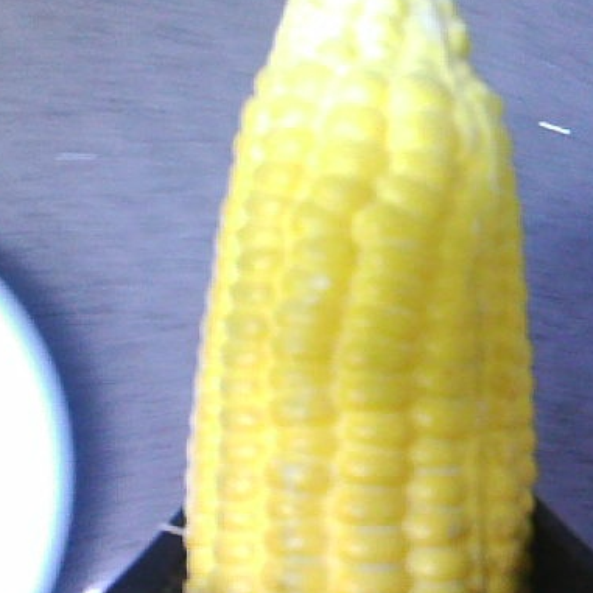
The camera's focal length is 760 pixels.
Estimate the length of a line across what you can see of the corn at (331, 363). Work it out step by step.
Actual size ≈ 3.9 cm
Edges: (199, 361), (529, 367)
Size in pixels = √((529 − 199)² + (367 − 361)²) = 330 px
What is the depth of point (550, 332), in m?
0.244
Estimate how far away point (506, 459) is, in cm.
8.7
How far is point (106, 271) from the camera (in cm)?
25.8
